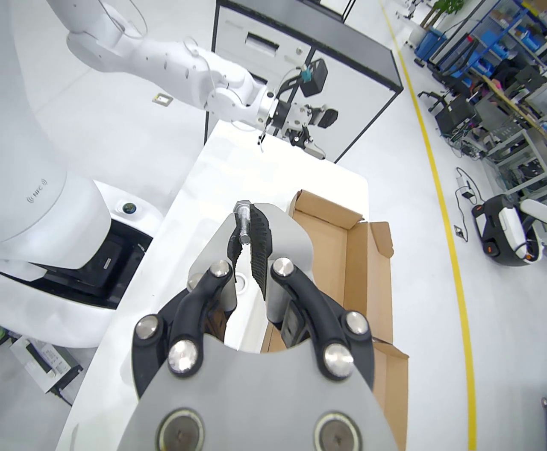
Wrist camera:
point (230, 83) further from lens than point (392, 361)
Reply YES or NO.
NO
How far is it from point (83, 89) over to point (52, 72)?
In the real scene, point (83, 89) and point (52, 72) are separated by 0.30 meters, point to point.
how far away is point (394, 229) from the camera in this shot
Point (394, 229) sits 1.68 meters from the camera.
